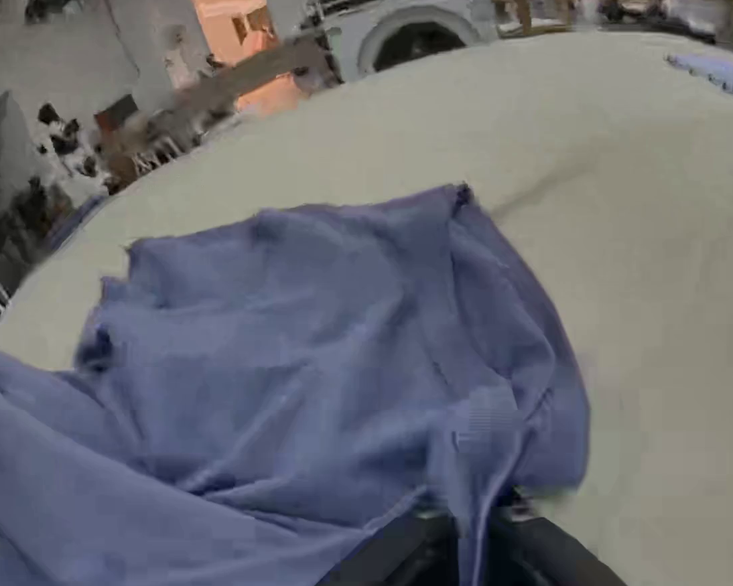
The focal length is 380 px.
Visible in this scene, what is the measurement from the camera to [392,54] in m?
1.220

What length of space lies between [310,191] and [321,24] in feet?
3.899

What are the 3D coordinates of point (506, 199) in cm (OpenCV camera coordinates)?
(8.4, -5.9, 22.1)

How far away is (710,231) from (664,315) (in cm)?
7.4

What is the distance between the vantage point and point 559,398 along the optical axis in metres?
0.150

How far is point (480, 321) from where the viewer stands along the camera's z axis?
203 mm

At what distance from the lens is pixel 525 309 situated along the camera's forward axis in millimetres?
192

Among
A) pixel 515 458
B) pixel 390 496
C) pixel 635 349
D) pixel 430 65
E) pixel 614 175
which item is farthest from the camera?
pixel 430 65

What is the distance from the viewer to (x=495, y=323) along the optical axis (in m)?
0.196

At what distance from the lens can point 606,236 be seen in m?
0.167

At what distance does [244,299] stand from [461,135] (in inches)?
9.26

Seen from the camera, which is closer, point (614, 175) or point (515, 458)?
point (515, 458)

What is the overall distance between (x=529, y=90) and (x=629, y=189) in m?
0.269

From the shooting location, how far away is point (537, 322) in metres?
0.185

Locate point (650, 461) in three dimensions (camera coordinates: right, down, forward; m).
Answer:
(0.087, 0.054, 0.088)

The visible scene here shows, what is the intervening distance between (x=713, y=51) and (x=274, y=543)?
3.228 ft

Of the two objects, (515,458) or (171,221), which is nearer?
(515,458)

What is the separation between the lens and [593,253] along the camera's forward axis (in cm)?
16.2

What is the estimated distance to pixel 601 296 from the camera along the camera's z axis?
0.143 meters

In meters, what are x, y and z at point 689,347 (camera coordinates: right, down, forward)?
(0.121, 0.019, 0.107)

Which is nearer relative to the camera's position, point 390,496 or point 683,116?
point 390,496

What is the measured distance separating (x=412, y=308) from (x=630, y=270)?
125 mm

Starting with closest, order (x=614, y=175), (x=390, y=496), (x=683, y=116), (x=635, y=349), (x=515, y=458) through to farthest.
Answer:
(x=635, y=349) < (x=515, y=458) < (x=390, y=496) < (x=614, y=175) < (x=683, y=116)
